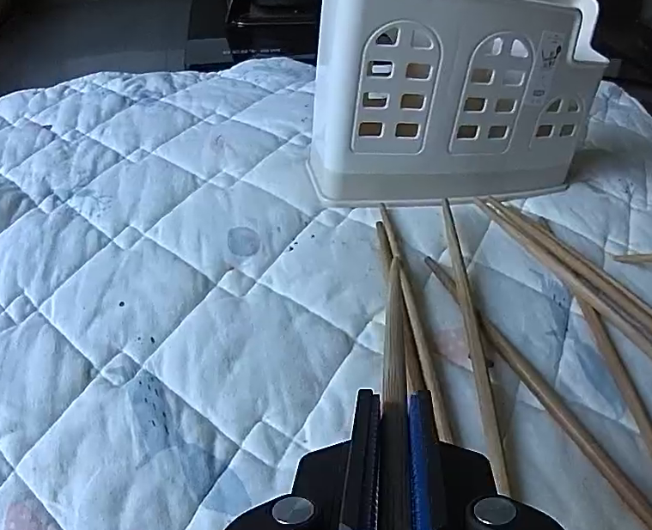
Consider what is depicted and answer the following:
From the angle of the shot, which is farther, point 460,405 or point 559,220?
point 559,220

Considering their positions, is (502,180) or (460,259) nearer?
(460,259)

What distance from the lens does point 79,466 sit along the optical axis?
0.623 feet

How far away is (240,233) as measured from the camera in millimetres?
304

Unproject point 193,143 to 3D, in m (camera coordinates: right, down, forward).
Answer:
(-0.101, -0.090, 0.383)

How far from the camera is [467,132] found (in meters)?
0.312

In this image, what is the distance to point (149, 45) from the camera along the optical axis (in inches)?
24.43

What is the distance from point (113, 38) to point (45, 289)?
53.0 cm

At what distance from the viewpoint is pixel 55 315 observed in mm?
251

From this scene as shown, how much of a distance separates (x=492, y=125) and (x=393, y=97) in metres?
0.070

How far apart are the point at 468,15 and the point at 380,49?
0.169ft

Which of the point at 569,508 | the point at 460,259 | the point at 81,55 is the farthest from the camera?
the point at 81,55

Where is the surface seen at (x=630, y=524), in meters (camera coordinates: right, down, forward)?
(0.123, 0.109, 0.175)

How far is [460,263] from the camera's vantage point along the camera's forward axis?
27.6 centimetres

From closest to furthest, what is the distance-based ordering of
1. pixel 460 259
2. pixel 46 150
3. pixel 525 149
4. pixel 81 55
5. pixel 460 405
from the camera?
pixel 460 405 → pixel 460 259 → pixel 525 149 → pixel 46 150 → pixel 81 55

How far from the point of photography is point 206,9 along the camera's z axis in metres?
0.748

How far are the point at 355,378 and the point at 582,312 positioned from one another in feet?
0.453

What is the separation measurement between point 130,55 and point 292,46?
0.205 metres

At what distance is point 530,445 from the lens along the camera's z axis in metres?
0.207

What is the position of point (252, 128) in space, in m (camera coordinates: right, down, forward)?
(-0.059, -0.106, 0.402)

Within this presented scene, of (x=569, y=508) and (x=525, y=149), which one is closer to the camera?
(x=569, y=508)

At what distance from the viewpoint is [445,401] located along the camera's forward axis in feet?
0.738

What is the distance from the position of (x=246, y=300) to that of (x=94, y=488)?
4.75 inches
